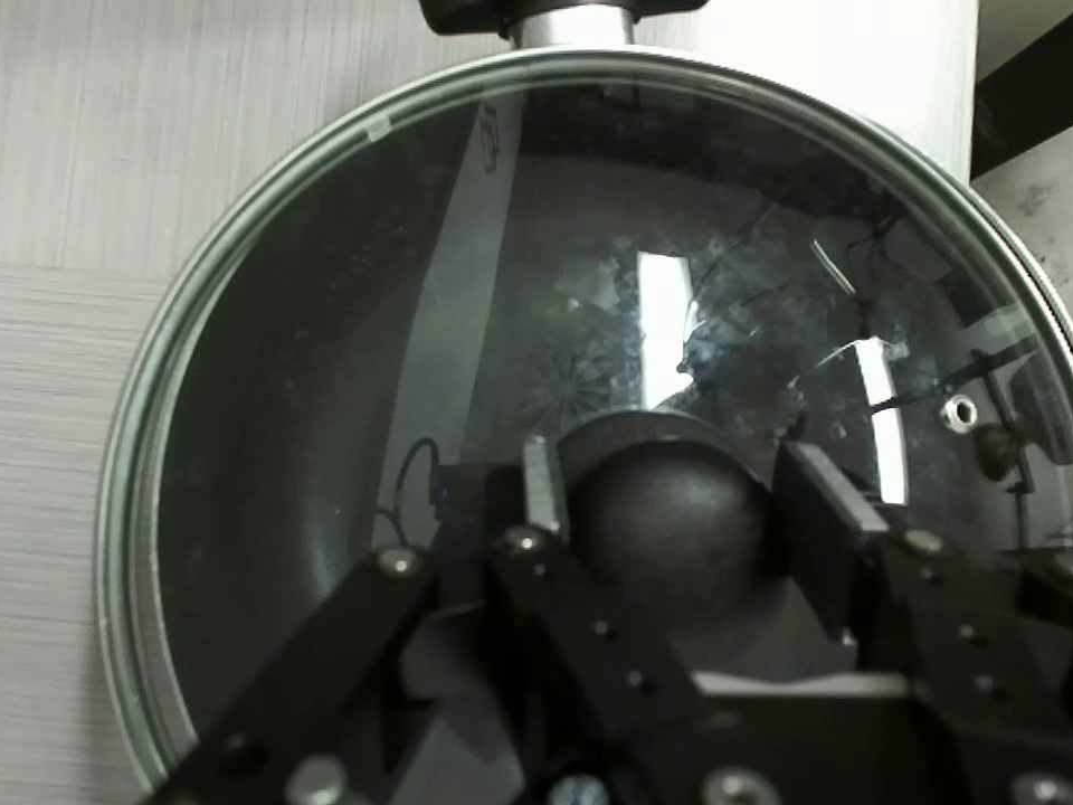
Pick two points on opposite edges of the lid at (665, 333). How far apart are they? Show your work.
Real size ≈ 21.6 cm
Endpoints: (141, 430), (1029, 266)
Apparent size = √((1029 − 141)² + (430 − 266)²) = 903 px
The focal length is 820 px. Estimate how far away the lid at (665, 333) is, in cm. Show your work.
Distance = focal length × real size / apparent size = 820 × 21.6 / 903 = 19.6 cm
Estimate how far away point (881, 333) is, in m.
0.215
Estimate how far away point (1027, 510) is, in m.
0.210
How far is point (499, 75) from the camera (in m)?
0.198
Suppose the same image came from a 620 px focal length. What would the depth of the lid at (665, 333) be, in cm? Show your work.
Distance = focal length × real size / apparent size = 620 × 21.6 / 903 = 14.8 cm
